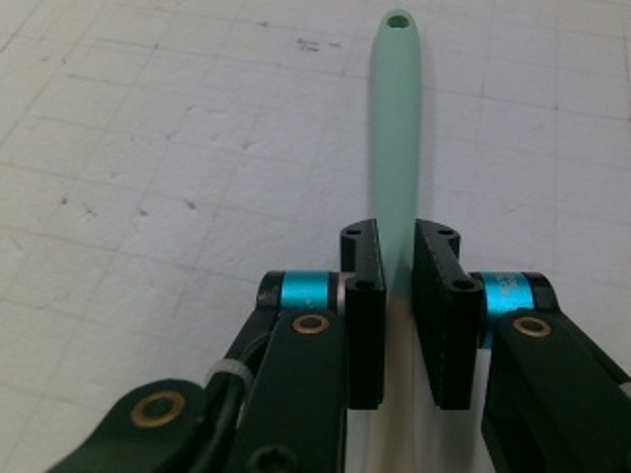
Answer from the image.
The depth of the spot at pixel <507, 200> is 4.8 in.
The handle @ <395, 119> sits 5.1 in from the camera.
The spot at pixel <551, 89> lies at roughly 5.5 in from the camera.
